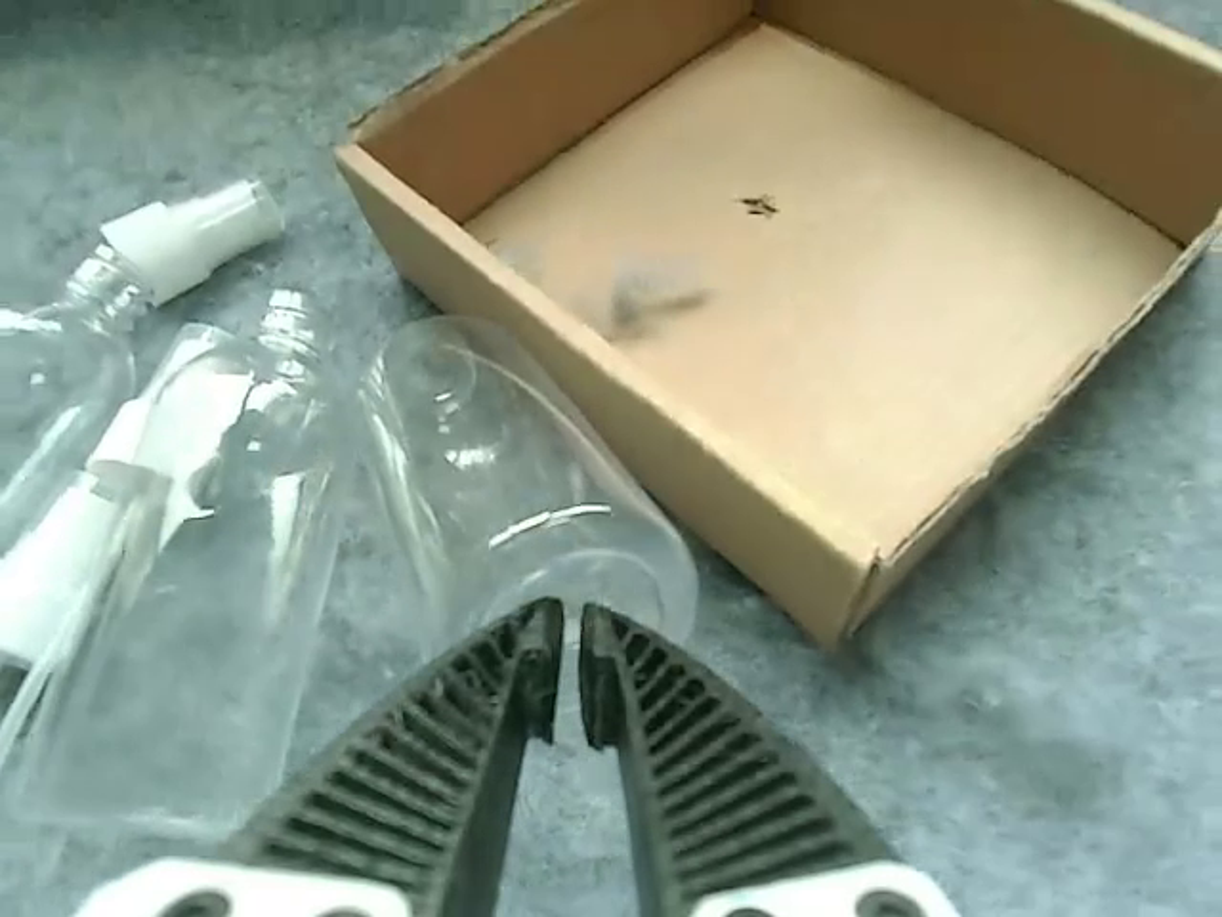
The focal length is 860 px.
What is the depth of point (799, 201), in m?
0.232
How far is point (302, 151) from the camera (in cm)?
26.0
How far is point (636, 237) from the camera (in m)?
0.231
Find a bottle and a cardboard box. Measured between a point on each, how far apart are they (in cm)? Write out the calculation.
Bottle: at (163, 726), depth ≈ 17.6 cm
Cardboard box: at (930, 201), depth ≈ 22.9 cm
Offset across the image ≈ 21.4 cm
Depth offset = 22.9 − 17.6 = 5.3 cm
Straight-line distance = √(offset across the image² + depth offset²) = √(21.4² + 5.3²) = 22.0 cm
